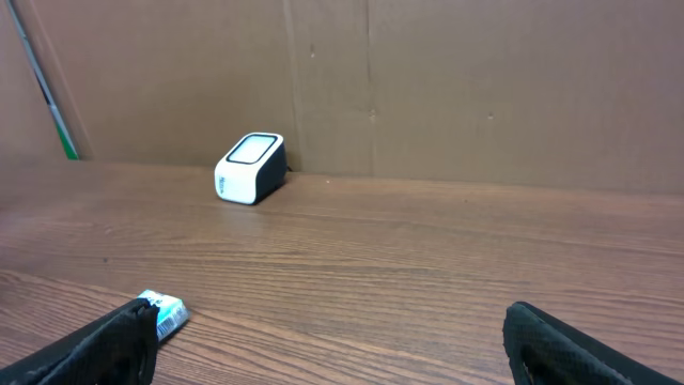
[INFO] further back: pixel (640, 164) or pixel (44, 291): pixel (640, 164)
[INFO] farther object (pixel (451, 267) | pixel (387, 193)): pixel (387, 193)
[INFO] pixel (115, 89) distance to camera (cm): 82.2
